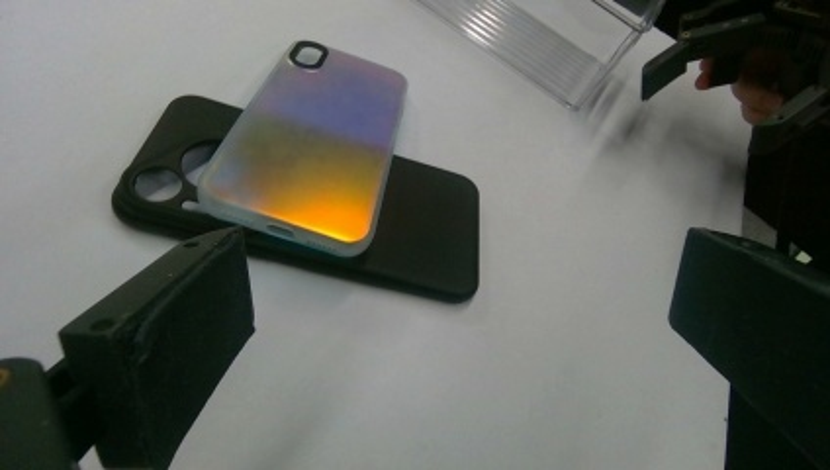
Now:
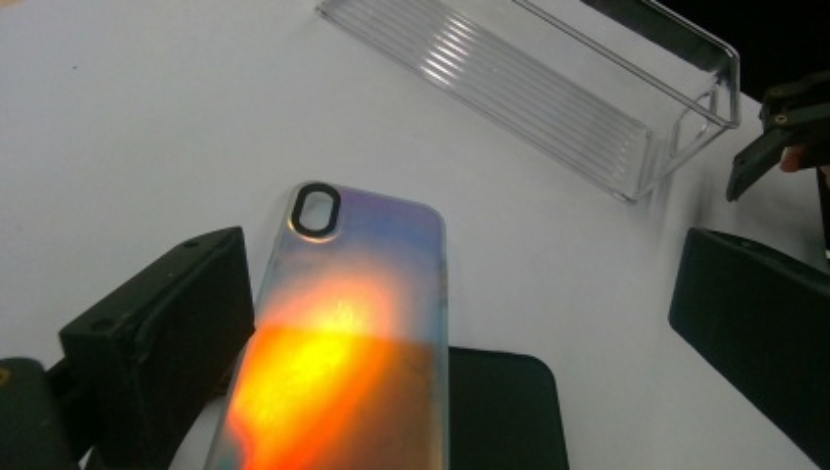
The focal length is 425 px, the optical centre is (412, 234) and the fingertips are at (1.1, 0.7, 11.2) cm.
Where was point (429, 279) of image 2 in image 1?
[387, 116]
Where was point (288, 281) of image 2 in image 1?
[282, 90]
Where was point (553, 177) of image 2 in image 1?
[507, 79]
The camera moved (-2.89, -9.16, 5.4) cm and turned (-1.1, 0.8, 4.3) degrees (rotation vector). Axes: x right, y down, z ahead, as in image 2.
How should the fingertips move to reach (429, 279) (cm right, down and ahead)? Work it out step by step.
Same point in image 1: (387, 116)
Lens distortion: small
Corrected for the turn = (387, 116) rotated by (1.1, -0.8, -4.3) degrees = (372, 109)
Disparity in y = 109 - 279 = -170 px
Pixels from centre = 109 - 234 = -125 px
Depth = (focal length · move down - pixels from centre · move ahead) / disparity = (425 · (-9.16) - (-125) · 5.4) / (-170) = (-3893 - (-675)) / (-170) = -3218 / (-170) = 18.9 cm
Right of the camera = (x - centre x) · depth / focal length = (429 - 412) · 18.9 / 425 = 0.8 cm
Down from the camera = (y - centre y) · depth / focal length = (279 - 234) · 18.9 / 425 = 2.0 cm
From the fingertips = (right, down, depth) - fingertips = (0.8, 2.0, 18.9) - (1.1, 0.7, 11.2) = (-0.3, 1.3, 7.7) cm
Between the fingers? no
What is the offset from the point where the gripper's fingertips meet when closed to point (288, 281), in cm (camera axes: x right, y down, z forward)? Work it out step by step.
Same point in image 1: (282, 90)
Lens distortion: small
Corrected for the turn = (282, 90) rotated by (1.1, -0.8, -4.3) degrees = (264, 91)
Disparity in y = 91 - 281 = -190 px
Pixels from centre = 91 - 234 = -143 px
Depth = (focal length · move down - pixels from centre · move ahead) / disparity = (425 · (-9.16) - (-143) · 5.4) / (-190) = (-3893 - (-772.2)) / (-190) = -3120.8 / (-190) = 16.4 cm
Right of the camera = (x - centre x) · depth / focal length = (288 - 412) · 16.4 / 425 = -4.8 cm
Down from the camera = (y - centre y) · depth / focal length = (281 - 234) · 16.4 / 425 = 1.8 cm
From the fingertips = (right, down, depth) - fingertips = (-4.8, 1.8, 16.4) - (1.1, 0.7, 11.2) = (-5.9, 1.1, 5.2) cm
Between the fingers? no
